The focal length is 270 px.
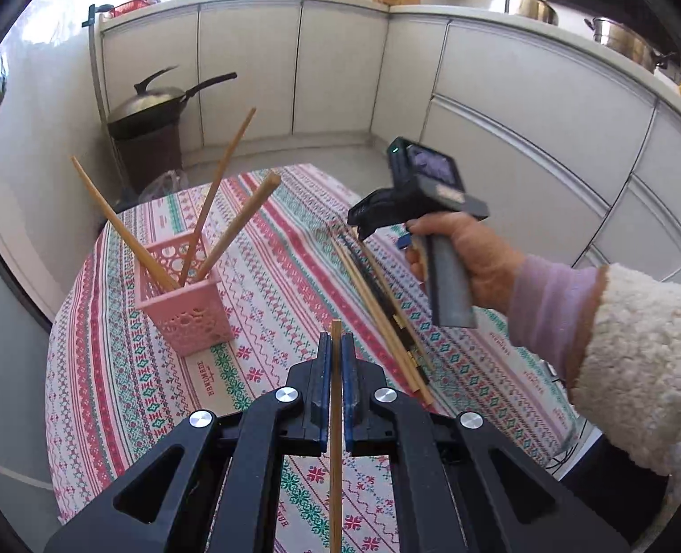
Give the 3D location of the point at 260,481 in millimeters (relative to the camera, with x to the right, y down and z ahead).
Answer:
(-16, 42, 43)

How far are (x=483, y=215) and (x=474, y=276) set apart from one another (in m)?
0.06

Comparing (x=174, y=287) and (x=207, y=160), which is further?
(x=207, y=160)

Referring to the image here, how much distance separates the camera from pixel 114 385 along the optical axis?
0.669ft

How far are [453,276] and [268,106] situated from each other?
3.649 ft

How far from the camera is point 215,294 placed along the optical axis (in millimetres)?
209

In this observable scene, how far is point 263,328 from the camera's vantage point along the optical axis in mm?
286

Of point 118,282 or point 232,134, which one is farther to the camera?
point 232,134

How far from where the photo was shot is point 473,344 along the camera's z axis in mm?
296

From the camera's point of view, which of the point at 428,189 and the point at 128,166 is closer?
the point at 428,189

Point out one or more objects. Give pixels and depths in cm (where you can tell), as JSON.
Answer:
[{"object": "cream fleece sleeve", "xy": [642, 367]}, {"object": "lidded wok", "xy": [151, 106], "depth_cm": 53.4}, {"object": "pink basket", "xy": [185, 304], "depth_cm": 19.9}, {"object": "single wooden chopstick", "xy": [336, 451], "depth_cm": 10.2}]

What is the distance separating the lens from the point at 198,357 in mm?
251

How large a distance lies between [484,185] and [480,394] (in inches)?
27.98

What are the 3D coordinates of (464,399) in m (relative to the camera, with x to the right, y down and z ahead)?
(0.131, 0.130, 0.249)

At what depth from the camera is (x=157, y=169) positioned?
723 millimetres

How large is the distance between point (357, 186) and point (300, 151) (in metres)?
0.37

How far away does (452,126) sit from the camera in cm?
78.0

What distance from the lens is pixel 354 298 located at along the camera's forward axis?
0.33 m
